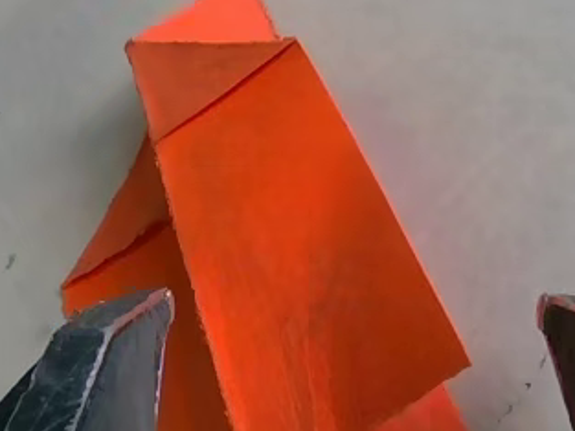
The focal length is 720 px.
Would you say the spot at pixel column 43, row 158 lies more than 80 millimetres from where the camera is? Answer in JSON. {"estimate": true}
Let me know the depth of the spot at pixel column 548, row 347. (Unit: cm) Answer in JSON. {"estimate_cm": 11.0}
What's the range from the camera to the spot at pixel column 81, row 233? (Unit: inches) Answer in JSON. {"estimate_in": 6.8}
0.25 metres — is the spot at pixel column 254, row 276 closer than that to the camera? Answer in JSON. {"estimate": true}
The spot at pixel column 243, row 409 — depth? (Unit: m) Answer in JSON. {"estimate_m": 0.116}
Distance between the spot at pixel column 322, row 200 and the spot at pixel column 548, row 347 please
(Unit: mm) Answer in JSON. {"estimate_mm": 48}
